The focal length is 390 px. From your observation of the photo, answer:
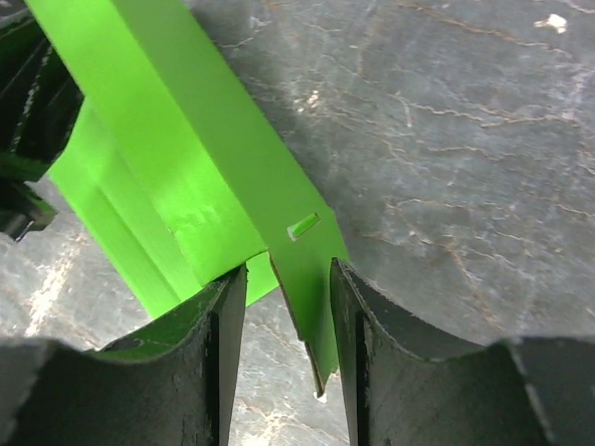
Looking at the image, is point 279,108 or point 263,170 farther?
point 279,108

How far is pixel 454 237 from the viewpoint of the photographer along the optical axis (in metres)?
0.179

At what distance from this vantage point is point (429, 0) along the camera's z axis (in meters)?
0.166

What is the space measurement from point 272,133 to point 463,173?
8.8 centimetres

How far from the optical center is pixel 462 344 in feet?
0.236

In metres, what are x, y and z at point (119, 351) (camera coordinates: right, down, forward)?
(-0.031, 0.022, 0.068)

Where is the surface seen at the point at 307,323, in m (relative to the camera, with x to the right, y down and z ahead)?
(0.003, 0.035, 0.135)

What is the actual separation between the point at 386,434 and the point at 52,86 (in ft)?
0.543

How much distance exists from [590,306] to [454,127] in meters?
0.096

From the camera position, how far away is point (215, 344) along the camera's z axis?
0.289ft

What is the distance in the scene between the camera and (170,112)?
0.124 m

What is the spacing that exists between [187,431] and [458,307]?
0.149 m

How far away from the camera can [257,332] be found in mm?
216

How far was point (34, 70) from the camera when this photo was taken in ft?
0.459

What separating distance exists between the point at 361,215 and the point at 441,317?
61 millimetres

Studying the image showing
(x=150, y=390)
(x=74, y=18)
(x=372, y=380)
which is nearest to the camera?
(x=150, y=390)

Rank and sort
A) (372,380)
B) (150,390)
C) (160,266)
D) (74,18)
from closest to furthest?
(150,390), (372,380), (74,18), (160,266)

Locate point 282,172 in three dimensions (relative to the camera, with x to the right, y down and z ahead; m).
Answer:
(-0.006, -0.022, 0.169)

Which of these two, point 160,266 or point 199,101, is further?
point 160,266

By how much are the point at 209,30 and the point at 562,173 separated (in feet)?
0.576

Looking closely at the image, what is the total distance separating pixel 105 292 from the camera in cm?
24.3

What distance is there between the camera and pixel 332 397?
0.210 meters

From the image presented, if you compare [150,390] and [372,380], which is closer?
[150,390]
